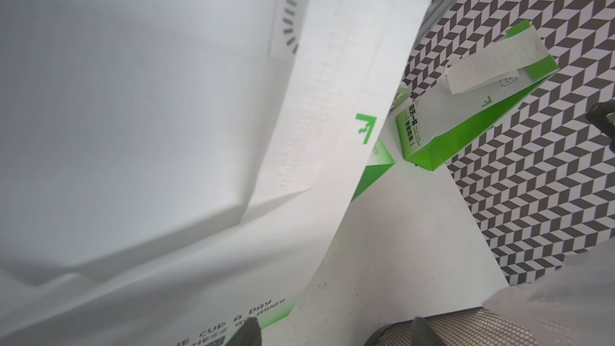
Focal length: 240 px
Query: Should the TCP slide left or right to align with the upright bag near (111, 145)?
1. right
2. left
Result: 2
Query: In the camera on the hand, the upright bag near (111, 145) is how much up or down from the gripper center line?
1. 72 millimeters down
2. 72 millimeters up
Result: 2
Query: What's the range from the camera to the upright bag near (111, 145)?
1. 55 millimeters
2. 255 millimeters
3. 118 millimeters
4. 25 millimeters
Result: 1
